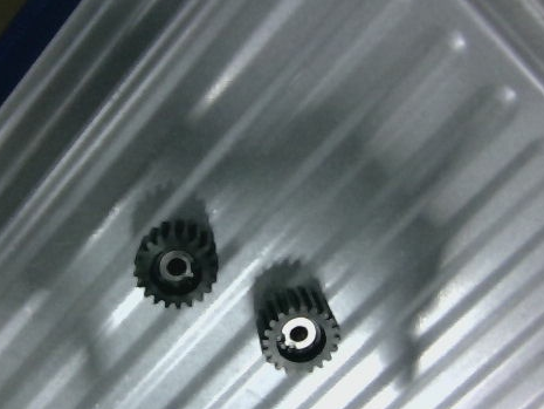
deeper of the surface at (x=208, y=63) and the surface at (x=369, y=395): The surface at (x=369, y=395).
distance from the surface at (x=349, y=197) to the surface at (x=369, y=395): 6.1 centimeters.
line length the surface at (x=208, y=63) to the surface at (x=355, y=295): 7.4 centimeters.
